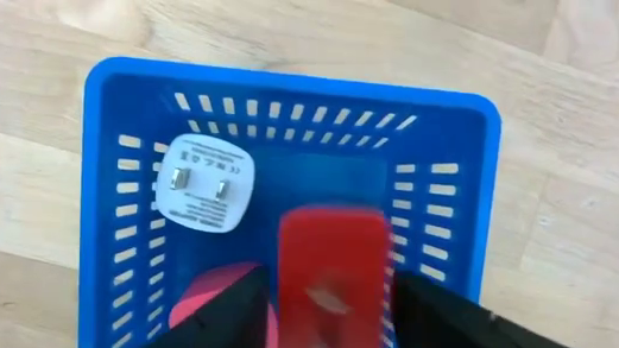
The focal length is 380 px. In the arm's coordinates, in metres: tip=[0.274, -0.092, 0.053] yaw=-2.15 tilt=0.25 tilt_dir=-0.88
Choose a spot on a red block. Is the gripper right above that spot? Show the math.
Red block: pixel (333, 298)
Spot straight below the gripper: (326, 279)
Error right in the picture ≈ 0.001 m
Error up in the picture ≈ -0.004 m
Picture right, in the arm's axes = (cos(yaw), sin(yaw)) = (cos(-2.15), sin(-2.15)) = (-0.547, -0.837)
Picture up, in the arm's axes = (-sin(yaw), cos(yaw)) = (0.837, -0.547)
Move = error right × picture right + error up × picture up = 0.001 × (-0.547, -0.837) + (-0.004) × (0.837, -0.547) = (-0.004, 0.001) m
New position = tip + move = (0.274, -0.092) + (-0.004, 0.001) = (0.270, -0.091) m
Distance to move = √((-0.004)² + 0.001²) = 0.004 m
Lined up (within 0.02 m)? 0.004 < 0.02, so yes
